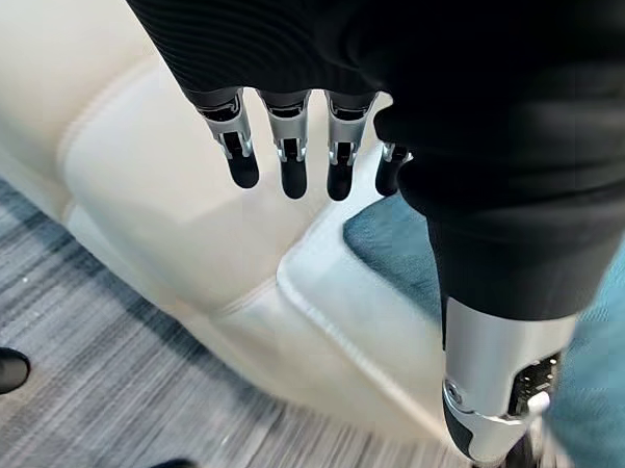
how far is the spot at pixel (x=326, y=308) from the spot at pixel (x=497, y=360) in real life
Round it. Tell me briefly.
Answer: Close to 20 cm.
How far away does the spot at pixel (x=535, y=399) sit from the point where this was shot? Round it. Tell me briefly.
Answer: Somewhere near 7 cm.
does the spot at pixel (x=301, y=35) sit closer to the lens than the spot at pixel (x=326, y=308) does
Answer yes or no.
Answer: Yes.
